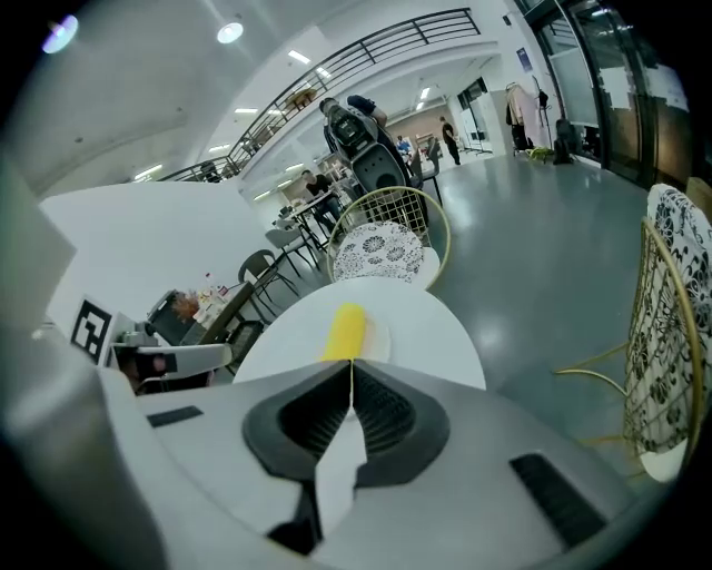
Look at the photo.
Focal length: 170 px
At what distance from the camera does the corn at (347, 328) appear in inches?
about 9.4 inches
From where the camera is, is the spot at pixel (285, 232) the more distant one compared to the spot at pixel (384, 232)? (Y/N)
Y
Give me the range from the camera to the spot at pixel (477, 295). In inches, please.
about 35.2 inches
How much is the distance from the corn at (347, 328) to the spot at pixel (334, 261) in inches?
about 23.8 inches
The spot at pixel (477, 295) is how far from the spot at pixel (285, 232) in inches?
about 80.2 inches
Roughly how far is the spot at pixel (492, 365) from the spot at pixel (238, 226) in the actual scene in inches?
about 157.9 inches
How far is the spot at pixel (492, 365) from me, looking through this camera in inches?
about 23.2 inches
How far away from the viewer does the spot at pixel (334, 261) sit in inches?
about 32.0 inches
